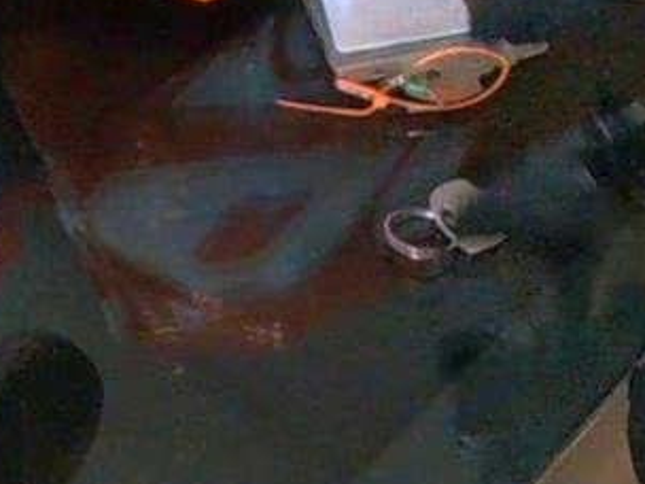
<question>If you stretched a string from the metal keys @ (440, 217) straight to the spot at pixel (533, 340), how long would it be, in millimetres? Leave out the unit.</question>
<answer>52</answer>
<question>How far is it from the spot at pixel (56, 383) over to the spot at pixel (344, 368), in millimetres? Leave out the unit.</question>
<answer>180</answer>
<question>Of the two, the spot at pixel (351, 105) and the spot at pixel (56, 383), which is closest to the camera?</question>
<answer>spot at pixel (56, 383)</answer>
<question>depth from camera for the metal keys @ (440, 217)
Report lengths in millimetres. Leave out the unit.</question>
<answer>289</answer>
